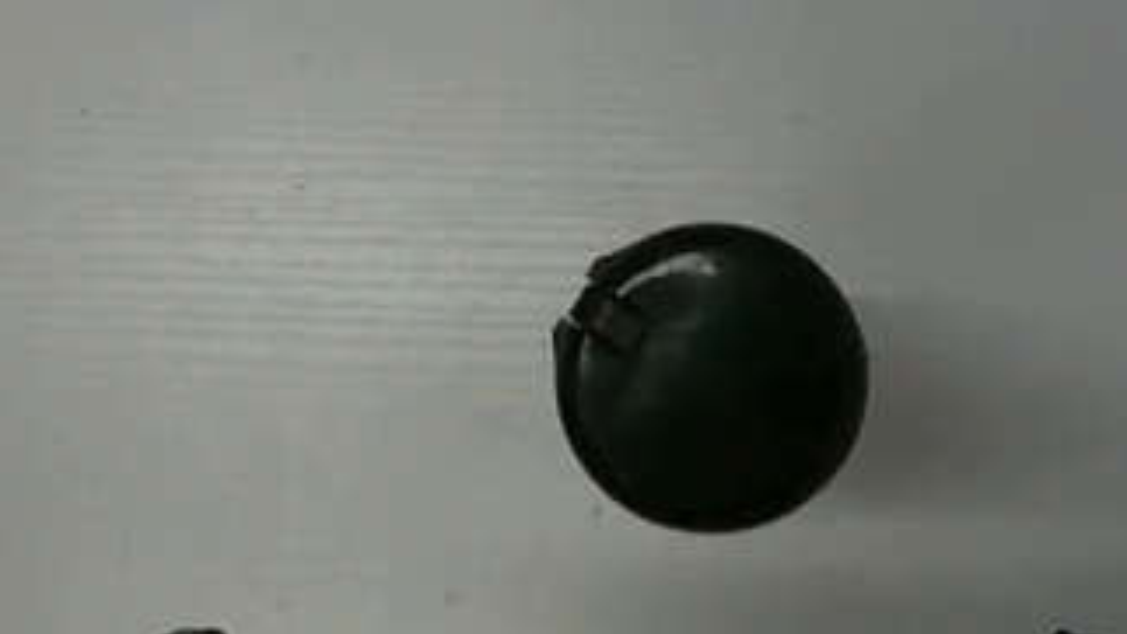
Can you tell whether the small black-capped bottle @ x=705, y=348 is broader than 0.017 metres? -> yes
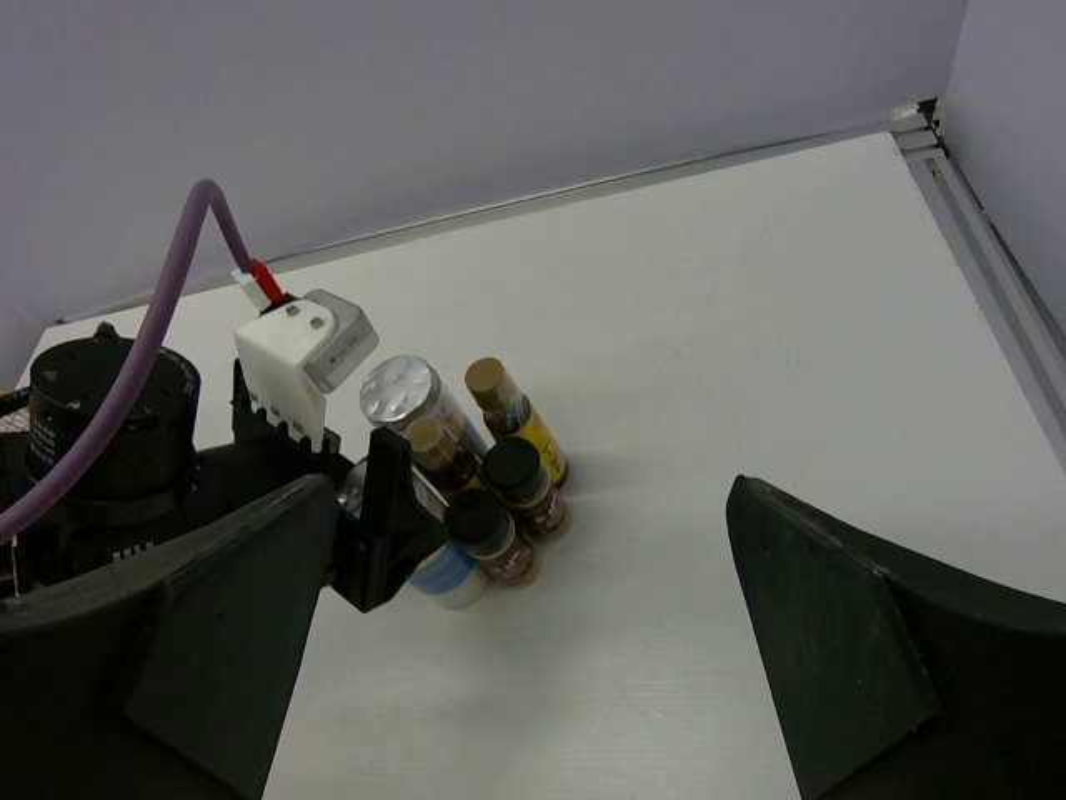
Can you tell whether the small jar @ x=478, y=524 is broader than 0.08 metres? -> no
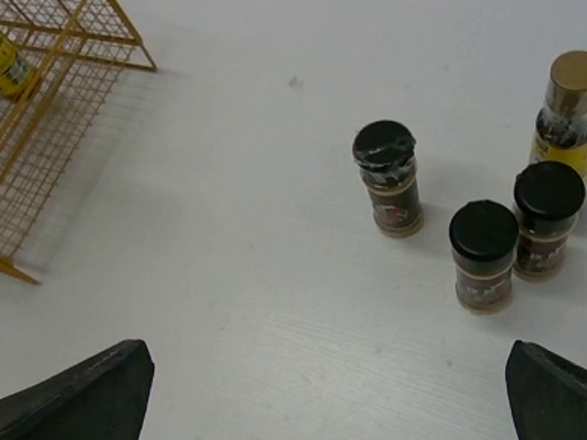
Can you tell whether the outlying black-capped jar @ x=385, y=159 is broader than 0.02 metres? -> yes
